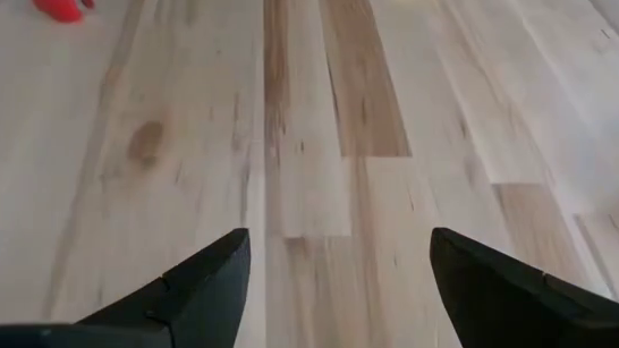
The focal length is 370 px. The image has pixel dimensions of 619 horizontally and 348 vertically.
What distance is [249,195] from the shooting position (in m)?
0.193

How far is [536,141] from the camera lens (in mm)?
240

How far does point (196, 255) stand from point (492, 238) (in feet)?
0.547

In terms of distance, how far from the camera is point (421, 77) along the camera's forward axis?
0.262 meters

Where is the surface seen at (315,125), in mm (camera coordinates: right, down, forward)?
(4, -30, 226)

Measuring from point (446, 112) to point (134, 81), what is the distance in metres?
0.201

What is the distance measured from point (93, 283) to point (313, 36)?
0.212 metres

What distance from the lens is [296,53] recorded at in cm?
26.1

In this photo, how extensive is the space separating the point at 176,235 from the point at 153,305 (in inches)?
4.74

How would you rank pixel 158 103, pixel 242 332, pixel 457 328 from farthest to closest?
pixel 158 103, pixel 242 332, pixel 457 328

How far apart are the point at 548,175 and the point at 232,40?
22.6 centimetres

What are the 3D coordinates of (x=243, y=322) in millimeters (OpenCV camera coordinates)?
(-29, 64, 158)

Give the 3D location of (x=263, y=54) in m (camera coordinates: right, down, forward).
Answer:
(-0.032, -0.082, 0.256)

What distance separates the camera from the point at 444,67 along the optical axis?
0.272 m

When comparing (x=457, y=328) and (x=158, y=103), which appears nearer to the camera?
(x=457, y=328)

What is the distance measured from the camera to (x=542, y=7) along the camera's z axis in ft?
1.105

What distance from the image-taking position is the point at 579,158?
0.773 ft

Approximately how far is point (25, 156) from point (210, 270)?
173 millimetres

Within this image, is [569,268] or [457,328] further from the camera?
[569,268]

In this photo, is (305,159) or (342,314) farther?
(305,159)

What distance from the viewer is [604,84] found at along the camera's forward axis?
0.926ft

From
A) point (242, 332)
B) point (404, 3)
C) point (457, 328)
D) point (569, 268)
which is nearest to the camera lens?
point (457, 328)

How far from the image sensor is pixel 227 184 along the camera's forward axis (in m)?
0.196
